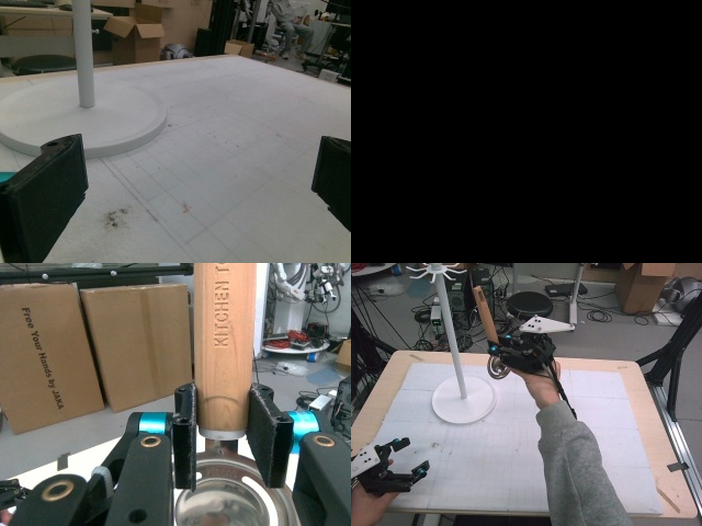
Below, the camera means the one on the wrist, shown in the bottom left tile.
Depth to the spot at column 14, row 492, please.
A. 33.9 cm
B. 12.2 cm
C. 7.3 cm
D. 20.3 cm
A

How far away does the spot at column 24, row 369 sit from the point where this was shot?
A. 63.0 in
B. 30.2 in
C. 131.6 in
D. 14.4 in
A

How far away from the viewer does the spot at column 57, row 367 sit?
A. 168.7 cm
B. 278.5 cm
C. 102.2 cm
A

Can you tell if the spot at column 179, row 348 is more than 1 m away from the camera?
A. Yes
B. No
A

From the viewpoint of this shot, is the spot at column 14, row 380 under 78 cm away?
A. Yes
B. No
B

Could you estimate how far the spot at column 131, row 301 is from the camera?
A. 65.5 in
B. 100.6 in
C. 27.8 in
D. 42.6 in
A

